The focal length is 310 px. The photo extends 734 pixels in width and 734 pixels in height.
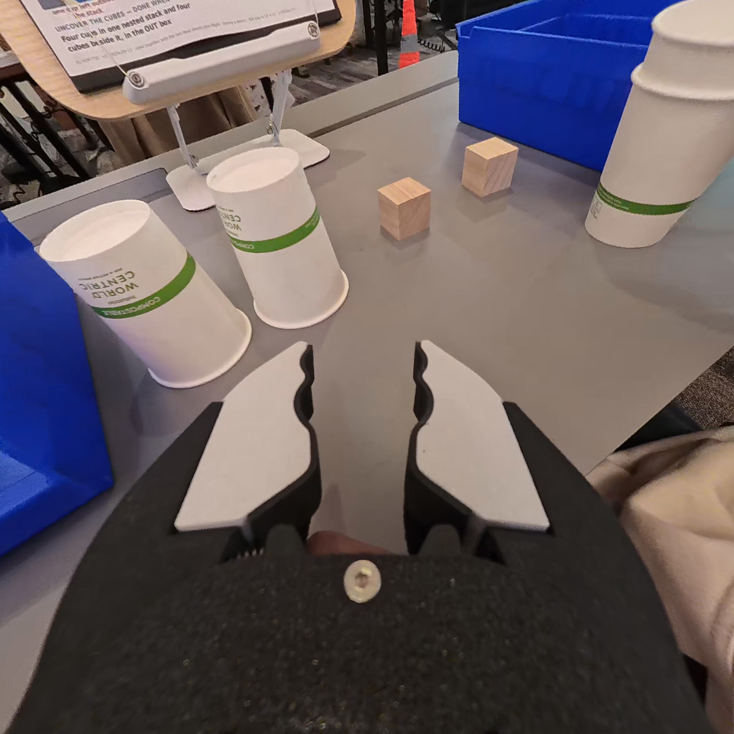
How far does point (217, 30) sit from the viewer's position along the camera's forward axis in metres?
0.307

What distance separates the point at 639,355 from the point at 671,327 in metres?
0.038

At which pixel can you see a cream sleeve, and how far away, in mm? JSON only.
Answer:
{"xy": [675, 516], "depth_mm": 198}

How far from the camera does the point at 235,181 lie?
194mm

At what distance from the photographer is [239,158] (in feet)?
0.707

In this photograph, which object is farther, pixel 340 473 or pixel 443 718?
pixel 340 473

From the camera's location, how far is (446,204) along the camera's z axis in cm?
34.6

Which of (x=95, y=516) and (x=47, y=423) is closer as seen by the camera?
(x=47, y=423)

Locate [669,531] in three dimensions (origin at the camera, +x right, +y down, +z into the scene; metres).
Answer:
(0.177, 0.097, 0.180)

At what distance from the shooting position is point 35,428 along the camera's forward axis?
0.161 m

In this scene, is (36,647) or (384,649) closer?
(384,649)

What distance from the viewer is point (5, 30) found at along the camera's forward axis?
0.259m

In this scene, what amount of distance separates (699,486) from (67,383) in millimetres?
438

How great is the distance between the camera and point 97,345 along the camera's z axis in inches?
11.20

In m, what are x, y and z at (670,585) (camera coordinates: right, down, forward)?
(0.170, 0.123, 0.173)

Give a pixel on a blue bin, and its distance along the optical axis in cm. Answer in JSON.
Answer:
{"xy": [39, 397], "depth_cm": 17.8}

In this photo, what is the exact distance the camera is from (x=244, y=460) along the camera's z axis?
0.241ft

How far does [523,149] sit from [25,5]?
0.508 meters

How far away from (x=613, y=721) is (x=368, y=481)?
15.4 centimetres
